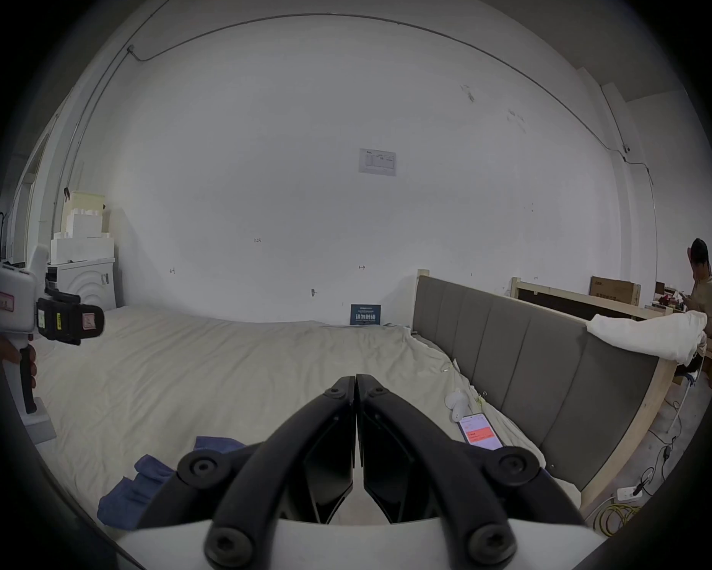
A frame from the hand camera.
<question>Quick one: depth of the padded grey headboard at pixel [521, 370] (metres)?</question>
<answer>0.382 metres</answer>
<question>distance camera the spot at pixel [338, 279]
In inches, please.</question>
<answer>47.8 inches</answer>
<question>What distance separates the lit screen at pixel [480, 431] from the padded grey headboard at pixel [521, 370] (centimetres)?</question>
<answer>17.3 centimetres</answer>
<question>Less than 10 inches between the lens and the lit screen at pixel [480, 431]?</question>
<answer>No</answer>
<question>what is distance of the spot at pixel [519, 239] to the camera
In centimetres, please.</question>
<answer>131.0 centimetres</answer>
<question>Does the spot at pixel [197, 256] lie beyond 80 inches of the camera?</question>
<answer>No</answer>
